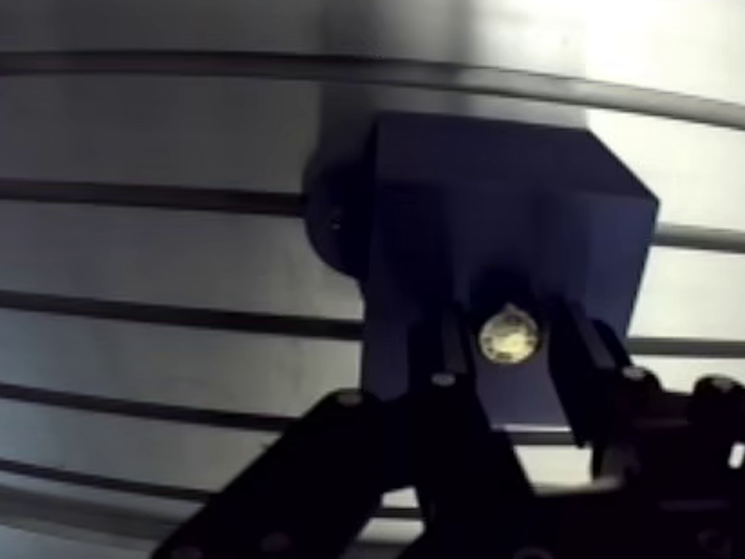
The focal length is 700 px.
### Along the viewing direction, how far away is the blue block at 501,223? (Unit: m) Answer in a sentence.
The z-distance from the camera to the blue block at 501,223 is 0.172 m.

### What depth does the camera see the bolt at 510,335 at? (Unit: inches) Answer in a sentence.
The bolt at 510,335 lies at roughly 6.9 in from the camera.

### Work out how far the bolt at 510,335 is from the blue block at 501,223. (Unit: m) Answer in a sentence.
The distance from the bolt at 510,335 to the blue block at 501,223 is 0.029 m.

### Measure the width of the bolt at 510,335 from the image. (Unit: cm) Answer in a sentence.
Measured across, the bolt at 510,335 comes to 1.6 cm.

